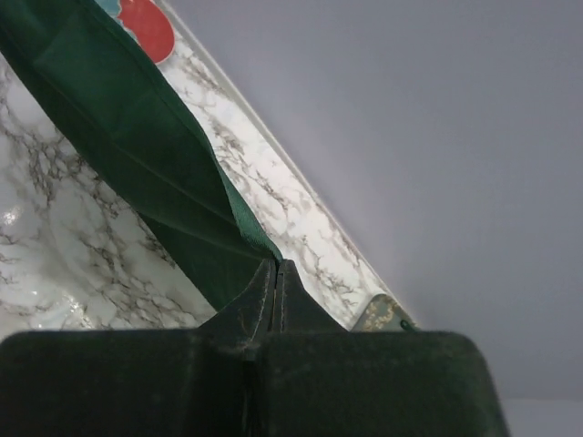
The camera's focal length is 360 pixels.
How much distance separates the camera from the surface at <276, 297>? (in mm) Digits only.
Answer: 103
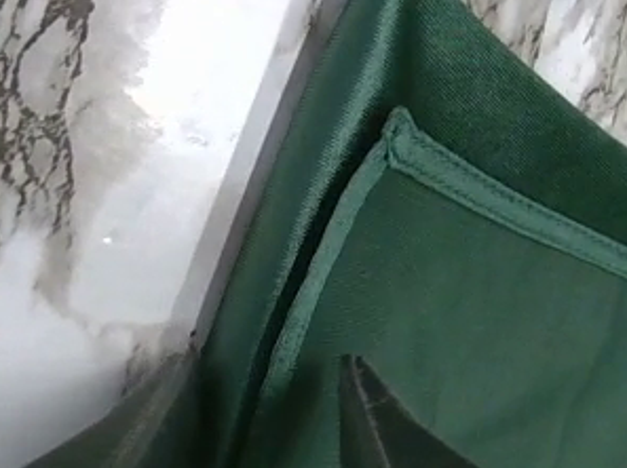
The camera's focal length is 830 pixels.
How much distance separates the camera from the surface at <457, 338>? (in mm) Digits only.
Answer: 186
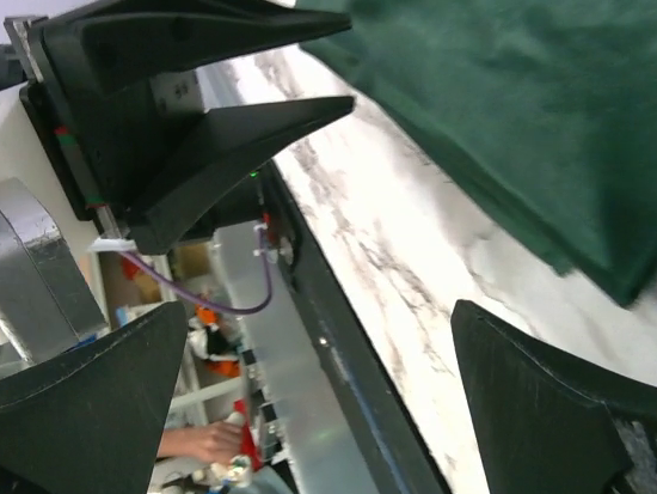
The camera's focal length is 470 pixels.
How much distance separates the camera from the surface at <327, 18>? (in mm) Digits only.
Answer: 199
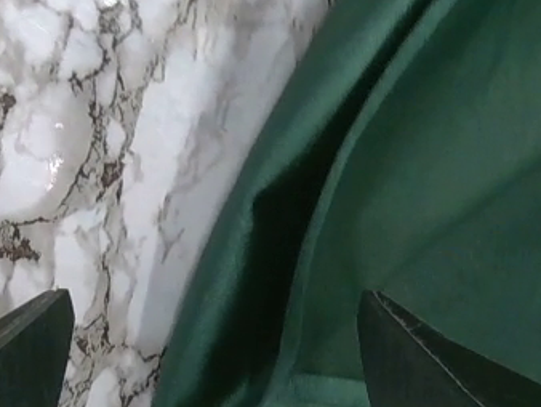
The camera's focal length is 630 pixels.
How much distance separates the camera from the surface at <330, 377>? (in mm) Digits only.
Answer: 195
